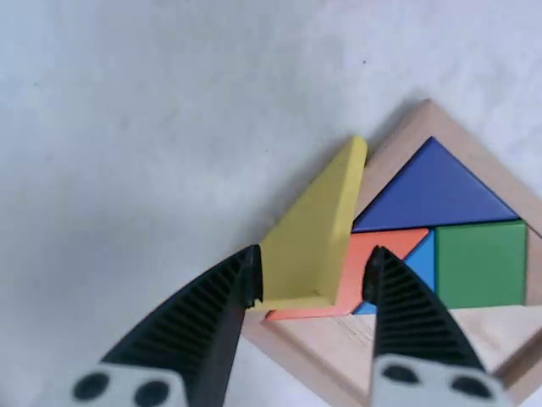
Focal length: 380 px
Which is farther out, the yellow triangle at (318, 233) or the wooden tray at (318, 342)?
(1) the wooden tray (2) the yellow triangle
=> (1) the wooden tray
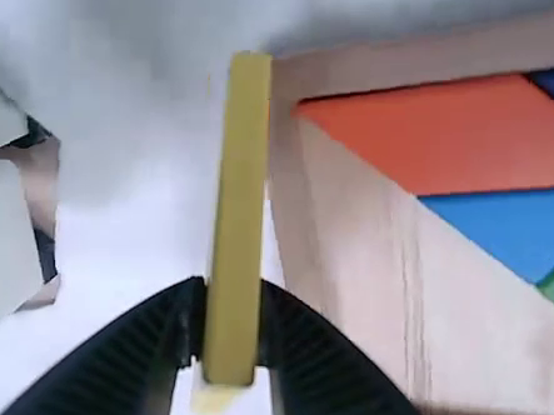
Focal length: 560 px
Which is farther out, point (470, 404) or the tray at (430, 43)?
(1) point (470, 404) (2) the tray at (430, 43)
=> (1) point (470, 404)
